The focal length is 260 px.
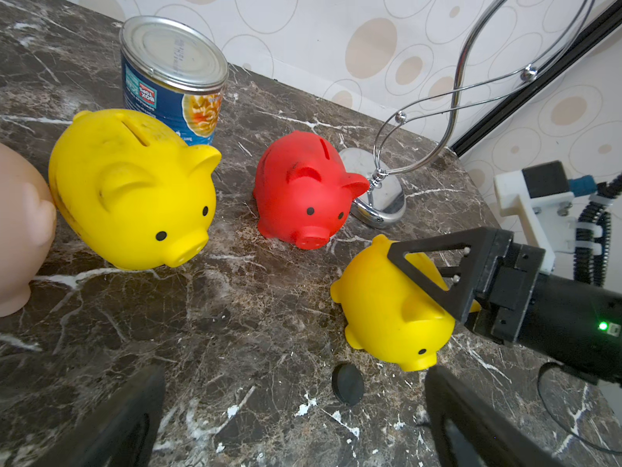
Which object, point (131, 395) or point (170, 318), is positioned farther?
point (170, 318)

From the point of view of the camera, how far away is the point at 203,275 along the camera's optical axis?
245 millimetres

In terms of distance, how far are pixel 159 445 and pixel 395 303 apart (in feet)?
0.659

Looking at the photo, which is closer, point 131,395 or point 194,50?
point 131,395

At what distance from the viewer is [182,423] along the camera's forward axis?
0.609 ft

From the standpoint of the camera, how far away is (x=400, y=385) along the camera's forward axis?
0.299 meters

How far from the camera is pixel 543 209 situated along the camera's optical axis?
225 mm

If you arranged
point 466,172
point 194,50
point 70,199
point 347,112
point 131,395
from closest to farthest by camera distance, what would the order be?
point 131,395
point 70,199
point 194,50
point 347,112
point 466,172

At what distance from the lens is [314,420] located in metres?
0.235

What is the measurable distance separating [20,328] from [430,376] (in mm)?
250

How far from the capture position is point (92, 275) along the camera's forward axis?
19.8 cm

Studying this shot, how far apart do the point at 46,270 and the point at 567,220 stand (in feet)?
1.329

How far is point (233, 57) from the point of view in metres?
0.470

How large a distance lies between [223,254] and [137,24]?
196 millimetres

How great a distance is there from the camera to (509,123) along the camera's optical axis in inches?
28.90

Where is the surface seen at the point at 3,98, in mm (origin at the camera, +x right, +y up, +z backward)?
(-293, 120, -226)

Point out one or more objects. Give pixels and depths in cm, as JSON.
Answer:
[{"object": "plug", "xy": [347, 384], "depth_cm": 26.1}]

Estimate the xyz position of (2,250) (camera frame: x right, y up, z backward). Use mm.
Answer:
(-162, -8, -125)
